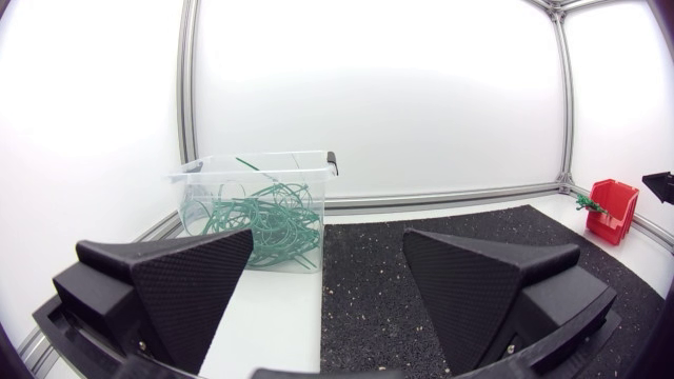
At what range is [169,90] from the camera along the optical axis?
0.49 meters

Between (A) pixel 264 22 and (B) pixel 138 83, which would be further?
(A) pixel 264 22

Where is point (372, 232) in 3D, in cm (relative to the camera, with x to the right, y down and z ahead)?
(9.2, 12.3, 47.3)

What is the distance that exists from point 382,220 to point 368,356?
0.39 metres

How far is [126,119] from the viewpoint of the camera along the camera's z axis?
1.145 feet

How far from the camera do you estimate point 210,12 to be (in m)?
0.52

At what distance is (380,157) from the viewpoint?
62.0 centimetres

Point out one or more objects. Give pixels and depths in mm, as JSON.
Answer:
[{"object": "bin", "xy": [258, 211], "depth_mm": 332}]

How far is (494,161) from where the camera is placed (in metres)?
0.62

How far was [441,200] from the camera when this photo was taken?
602 millimetres

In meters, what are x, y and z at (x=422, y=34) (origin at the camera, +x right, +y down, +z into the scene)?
(0.264, -0.380, 0.542)

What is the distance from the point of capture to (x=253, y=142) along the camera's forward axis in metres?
0.61

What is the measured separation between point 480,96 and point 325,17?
0.50 meters

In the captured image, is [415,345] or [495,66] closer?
[415,345]

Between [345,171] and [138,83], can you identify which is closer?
[138,83]

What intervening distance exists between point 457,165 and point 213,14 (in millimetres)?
838

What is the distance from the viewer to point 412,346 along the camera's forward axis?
7.61 inches

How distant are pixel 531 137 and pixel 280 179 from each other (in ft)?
2.76
